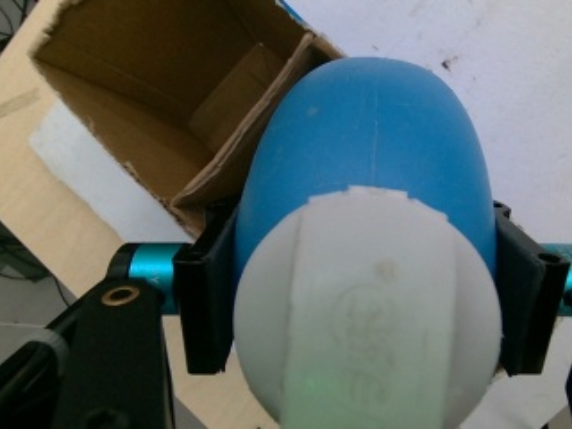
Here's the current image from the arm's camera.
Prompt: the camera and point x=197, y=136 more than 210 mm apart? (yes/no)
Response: Yes.

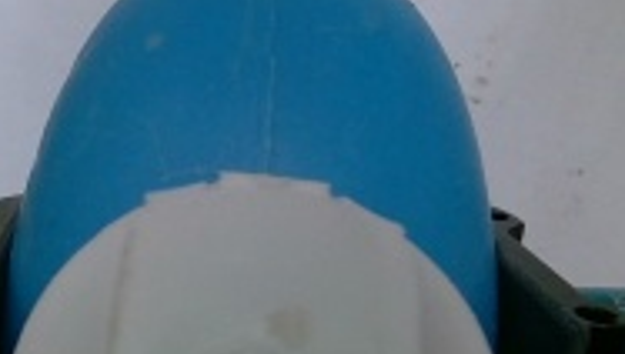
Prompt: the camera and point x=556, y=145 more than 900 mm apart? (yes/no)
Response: No.

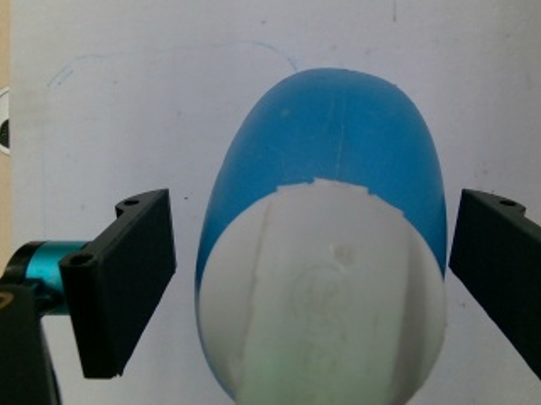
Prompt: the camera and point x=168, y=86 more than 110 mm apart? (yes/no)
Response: Yes.

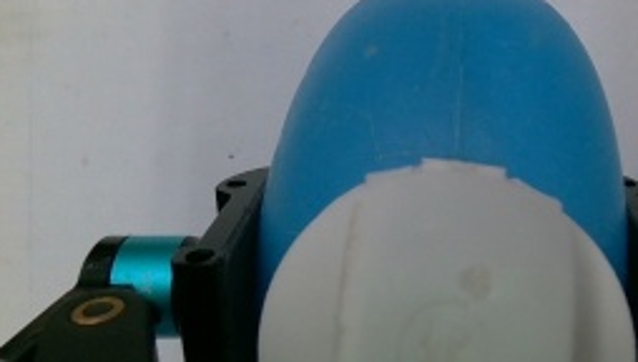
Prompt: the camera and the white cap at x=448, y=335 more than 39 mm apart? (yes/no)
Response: Yes.

